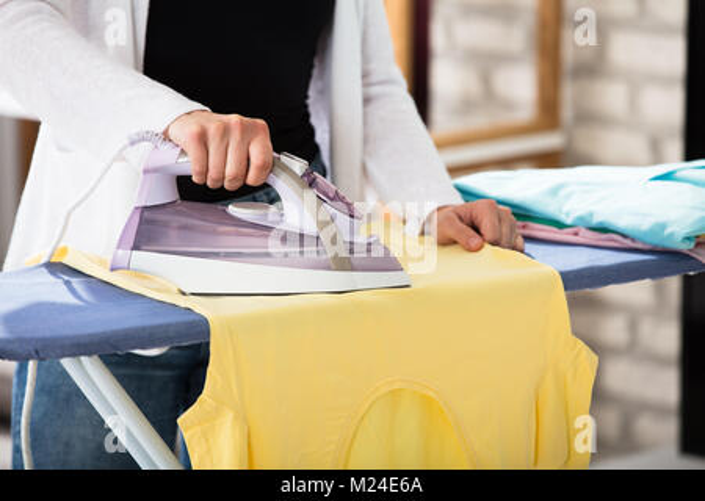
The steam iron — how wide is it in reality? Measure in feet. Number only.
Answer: 0.5
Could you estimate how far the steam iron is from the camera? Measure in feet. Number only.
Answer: 6.0
